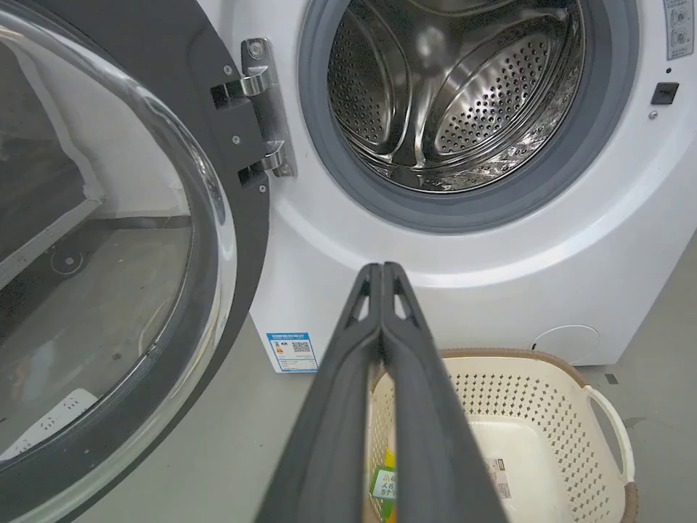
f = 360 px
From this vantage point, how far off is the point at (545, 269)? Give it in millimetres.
443 millimetres
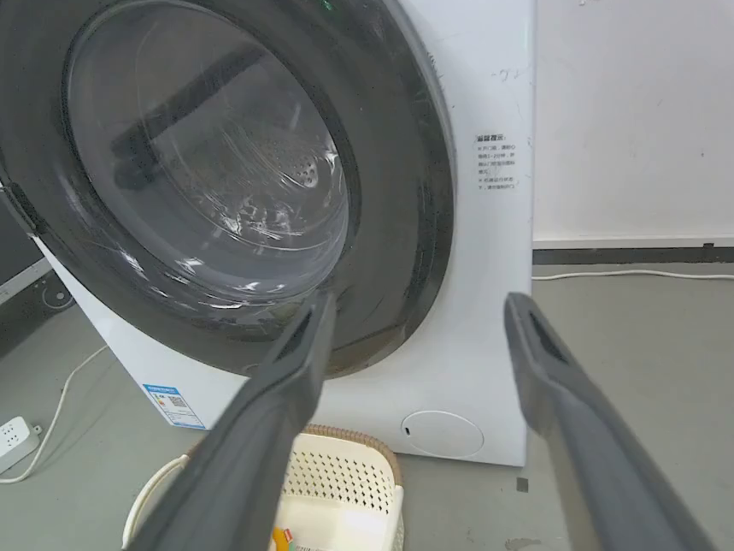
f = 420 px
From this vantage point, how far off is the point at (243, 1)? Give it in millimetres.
301 millimetres
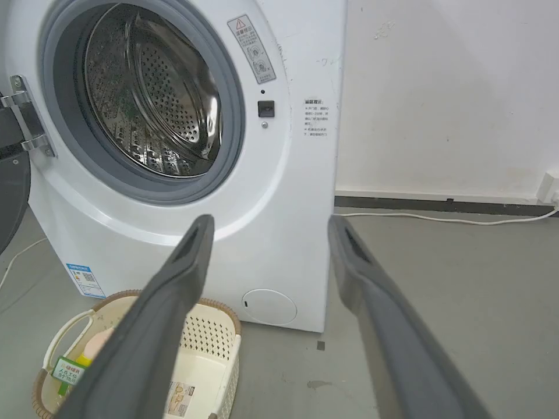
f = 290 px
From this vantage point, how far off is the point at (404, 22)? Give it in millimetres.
723 millimetres
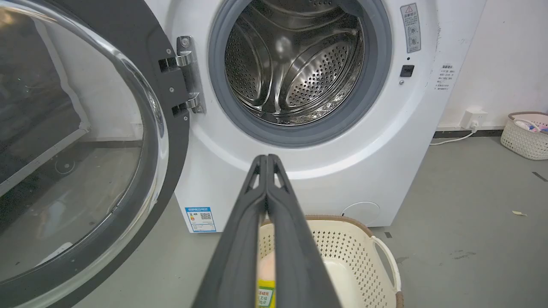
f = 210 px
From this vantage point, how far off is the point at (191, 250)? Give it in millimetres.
601 millimetres
